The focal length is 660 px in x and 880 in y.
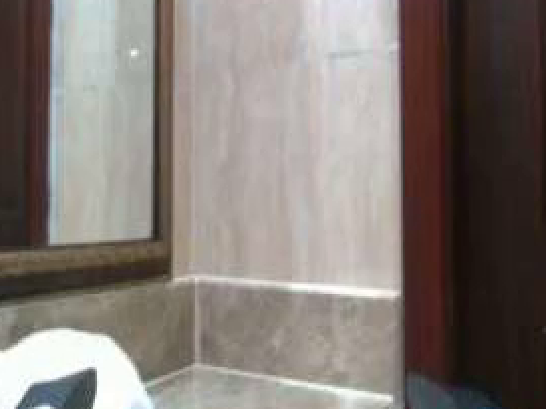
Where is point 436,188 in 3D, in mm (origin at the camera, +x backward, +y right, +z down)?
(-1013, 242, -19)

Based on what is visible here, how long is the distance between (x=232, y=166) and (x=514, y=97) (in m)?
0.478

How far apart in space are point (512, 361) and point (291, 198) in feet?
1.319

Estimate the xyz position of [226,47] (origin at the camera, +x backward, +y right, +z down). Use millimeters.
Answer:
(-1193, -89, -217)

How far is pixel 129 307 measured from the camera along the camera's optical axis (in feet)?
3.358

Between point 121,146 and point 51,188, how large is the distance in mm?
189

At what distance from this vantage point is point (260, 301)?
1.140 metres

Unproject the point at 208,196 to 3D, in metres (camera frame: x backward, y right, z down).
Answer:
(-1.203, -0.124, -0.012)

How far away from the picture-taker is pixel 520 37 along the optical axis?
3.512ft

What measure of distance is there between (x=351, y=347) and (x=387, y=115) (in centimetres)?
28.4

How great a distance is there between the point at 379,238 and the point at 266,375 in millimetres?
261

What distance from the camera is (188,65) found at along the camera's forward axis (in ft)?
3.977

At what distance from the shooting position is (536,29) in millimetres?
1059

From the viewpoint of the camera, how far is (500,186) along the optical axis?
42.58 inches

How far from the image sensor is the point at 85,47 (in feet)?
4.372

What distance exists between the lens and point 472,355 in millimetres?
1090

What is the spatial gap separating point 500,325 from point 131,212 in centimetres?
68.2

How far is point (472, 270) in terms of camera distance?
1099mm
